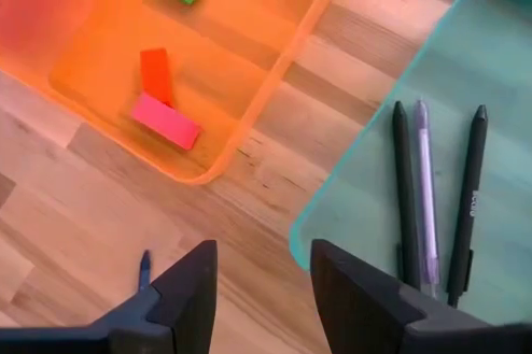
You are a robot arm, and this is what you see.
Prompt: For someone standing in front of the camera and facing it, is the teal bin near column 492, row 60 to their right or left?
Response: left

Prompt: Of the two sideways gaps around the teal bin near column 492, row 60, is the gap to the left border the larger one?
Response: yes

